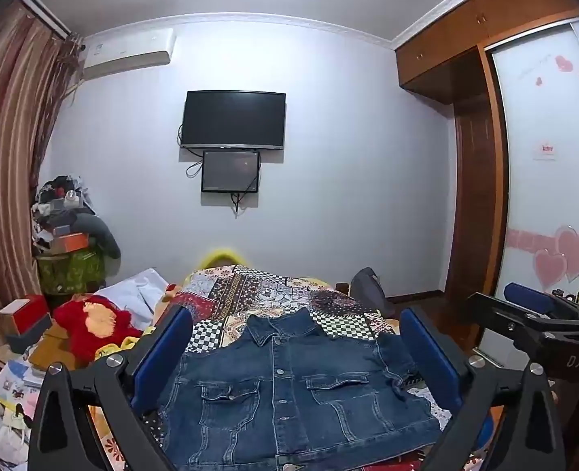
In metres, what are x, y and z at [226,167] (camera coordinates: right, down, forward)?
(-0.439, -0.468, 1.646)

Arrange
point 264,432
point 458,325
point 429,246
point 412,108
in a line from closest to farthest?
point 264,432 < point 458,325 < point 412,108 < point 429,246

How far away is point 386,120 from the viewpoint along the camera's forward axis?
6.177 feet

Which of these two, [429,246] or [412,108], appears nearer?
[412,108]

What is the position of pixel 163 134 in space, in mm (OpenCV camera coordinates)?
(-948, -754, 1580)

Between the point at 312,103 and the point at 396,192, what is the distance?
3.378 ft

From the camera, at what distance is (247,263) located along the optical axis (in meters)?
1.86

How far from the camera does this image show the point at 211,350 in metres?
0.60

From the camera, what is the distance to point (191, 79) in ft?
5.05

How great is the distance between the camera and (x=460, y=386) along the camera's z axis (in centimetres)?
6.1

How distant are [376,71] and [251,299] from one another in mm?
2142

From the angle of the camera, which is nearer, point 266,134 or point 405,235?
point 266,134

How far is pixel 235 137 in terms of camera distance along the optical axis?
163.2 centimetres

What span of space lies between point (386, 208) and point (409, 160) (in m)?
0.51

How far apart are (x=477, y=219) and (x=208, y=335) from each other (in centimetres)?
226.8

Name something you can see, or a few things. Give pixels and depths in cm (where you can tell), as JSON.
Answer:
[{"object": "red plush toy", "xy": [93, 329], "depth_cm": 54.1}, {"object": "wardrobe", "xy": [558, 179]}, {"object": "patchwork bedspread", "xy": [255, 292], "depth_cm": 95.8}, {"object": "dark blue denim jacket", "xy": [291, 397], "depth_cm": 41.7}]

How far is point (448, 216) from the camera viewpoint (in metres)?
2.14

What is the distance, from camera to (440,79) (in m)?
1.52
